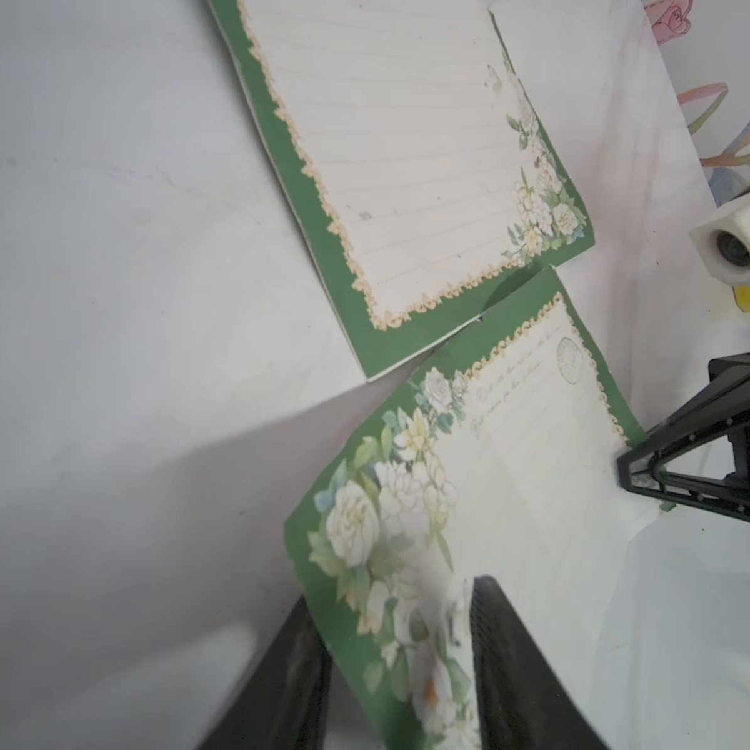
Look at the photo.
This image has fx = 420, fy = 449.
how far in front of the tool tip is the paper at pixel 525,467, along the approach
Around 6.1 centimeters.
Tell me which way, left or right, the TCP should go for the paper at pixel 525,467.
Right.
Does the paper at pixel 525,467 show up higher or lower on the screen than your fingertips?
Higher.
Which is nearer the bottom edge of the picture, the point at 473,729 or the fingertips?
The point at 473,729.
